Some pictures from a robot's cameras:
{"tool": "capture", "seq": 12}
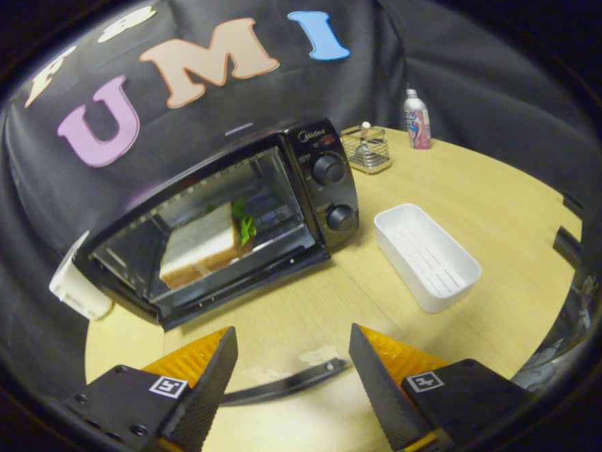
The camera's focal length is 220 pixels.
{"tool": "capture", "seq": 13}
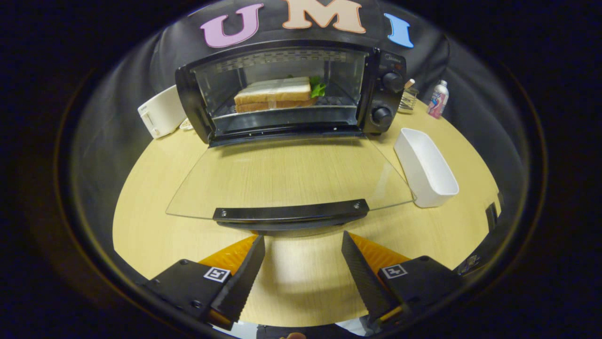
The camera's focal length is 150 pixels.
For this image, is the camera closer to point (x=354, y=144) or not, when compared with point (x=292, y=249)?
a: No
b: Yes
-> a
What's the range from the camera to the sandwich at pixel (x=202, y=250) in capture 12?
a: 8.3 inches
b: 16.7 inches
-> a
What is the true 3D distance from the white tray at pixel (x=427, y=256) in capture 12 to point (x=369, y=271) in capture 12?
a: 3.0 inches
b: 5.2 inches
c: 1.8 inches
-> a
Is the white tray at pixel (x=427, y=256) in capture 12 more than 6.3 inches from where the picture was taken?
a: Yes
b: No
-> a
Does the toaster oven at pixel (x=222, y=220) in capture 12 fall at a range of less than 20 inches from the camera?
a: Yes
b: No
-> a
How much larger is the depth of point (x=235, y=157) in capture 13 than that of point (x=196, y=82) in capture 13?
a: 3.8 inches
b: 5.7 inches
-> a
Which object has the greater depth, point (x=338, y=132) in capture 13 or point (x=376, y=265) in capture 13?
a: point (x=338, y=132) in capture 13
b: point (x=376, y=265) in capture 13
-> a
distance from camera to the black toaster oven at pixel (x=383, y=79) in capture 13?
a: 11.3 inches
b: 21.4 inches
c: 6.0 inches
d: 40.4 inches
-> c
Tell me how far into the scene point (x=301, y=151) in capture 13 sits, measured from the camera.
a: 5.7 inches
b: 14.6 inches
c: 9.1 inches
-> c
